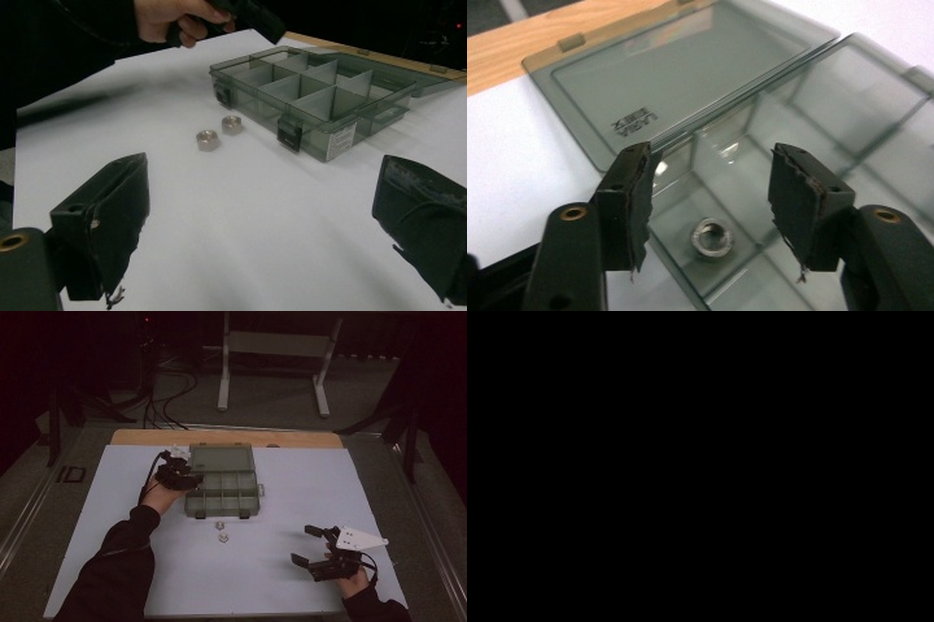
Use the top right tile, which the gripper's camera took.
the nut seen at 711,236 width estimate:
22 mm
the nut seen at 711,236 distance from viewpoint:
157 mm
